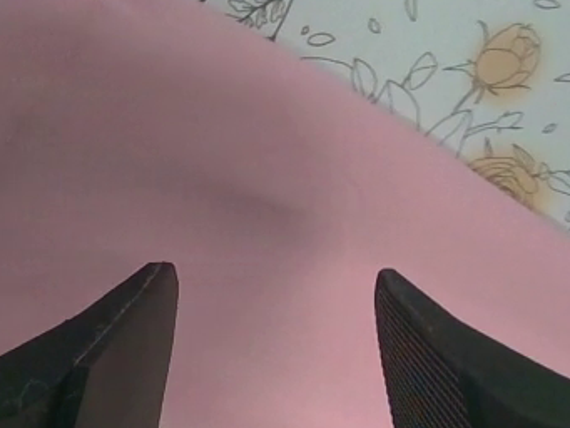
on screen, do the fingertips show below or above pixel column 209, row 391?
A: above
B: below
A
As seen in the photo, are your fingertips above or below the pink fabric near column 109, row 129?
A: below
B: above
A
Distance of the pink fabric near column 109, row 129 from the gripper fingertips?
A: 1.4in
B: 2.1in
B
